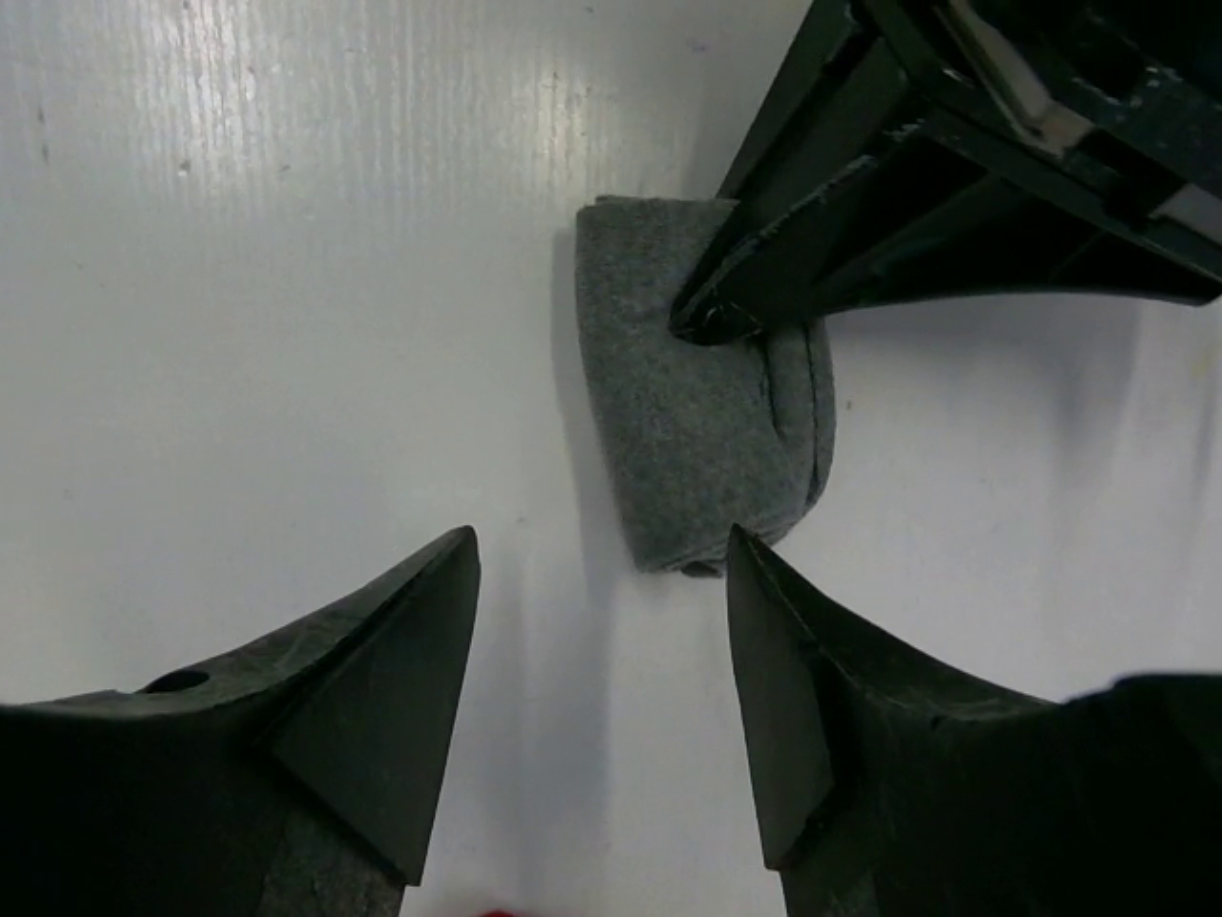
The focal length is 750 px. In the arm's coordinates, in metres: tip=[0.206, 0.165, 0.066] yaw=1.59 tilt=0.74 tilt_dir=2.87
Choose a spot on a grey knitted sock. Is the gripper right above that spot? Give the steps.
Grey knitted sock: at (718, 434)
Spot straight below the gripper: (554, 487)
Offset right in the picture ≈ 0.038 m
Offset up in the picture ≈ 0.016 m
Picture right, in the arm's axes = (cos(yaw), sin(yaw)) = (cos(1.59), sin(1.59)) = (-0.019, 1.000)
Picture up, in the arm's axes = (-sin(yaw), cos(yaw)) = (-1.000, -0.019)
Move = offset right × picture right + offset up × picture up = 0.038 × (-0.019, 1.000) + 0.016 × (-1.000, -0.019) = (-0.017, 0.038) m
Target = tip + move = (0.206, 0.165) + (-0.017, 0.038) = (0.189, 0.203) m
Length of the move = √((-0.017)² + 0.038²) = 0.042 m
Lined up (within 0.02 m)? 0.042 ≥ 0.02, so no
